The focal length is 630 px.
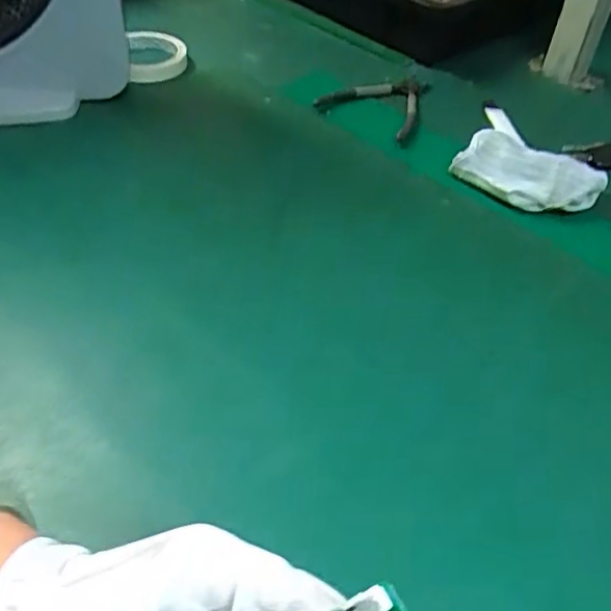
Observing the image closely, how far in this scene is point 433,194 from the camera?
56.0 cm

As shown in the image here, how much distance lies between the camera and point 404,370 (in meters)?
0.472

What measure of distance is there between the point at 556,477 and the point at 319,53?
1.814 feet

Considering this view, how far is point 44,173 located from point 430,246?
373mm

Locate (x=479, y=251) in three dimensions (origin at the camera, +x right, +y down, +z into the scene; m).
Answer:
(0.150, -0.046, 0.539)

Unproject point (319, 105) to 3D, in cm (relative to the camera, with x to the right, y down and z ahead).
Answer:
(1.5, -21.1, 65.9)

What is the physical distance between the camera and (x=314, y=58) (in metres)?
0.739

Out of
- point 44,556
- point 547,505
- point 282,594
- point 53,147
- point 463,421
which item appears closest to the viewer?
point 282,594

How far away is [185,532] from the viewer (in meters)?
0.247

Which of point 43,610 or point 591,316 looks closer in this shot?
point 43,610

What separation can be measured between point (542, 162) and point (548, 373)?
0.221 metres

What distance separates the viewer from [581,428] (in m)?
0.425

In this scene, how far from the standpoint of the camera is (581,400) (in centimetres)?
44.1

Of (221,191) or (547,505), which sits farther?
(221,191)

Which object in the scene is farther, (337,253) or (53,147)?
(53,147)

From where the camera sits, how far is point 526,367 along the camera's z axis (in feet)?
1.524

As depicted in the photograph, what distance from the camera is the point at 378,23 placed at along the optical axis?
78.2cm

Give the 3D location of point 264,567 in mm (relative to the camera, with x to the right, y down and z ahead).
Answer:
(-15, 97, 232)

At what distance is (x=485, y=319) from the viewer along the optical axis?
0.494 metres

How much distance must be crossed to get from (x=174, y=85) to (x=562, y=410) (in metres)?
0.513

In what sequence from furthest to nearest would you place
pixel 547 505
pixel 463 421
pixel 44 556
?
pixel 463 421 → pixel 547 505 → pixel 44 556

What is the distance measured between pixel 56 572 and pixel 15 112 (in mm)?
497

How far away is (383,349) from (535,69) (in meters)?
0.496
